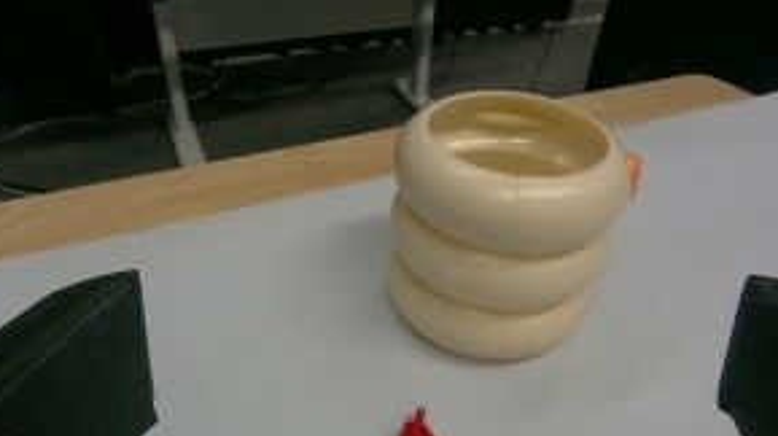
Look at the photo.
### What gripper opening do I need for the cream ribbed ceramic pot? Use centimeters.
9.4

### How long would the cream ribbed ceramic pot be if I held it up to a ruler? Use centimeters.
13.1

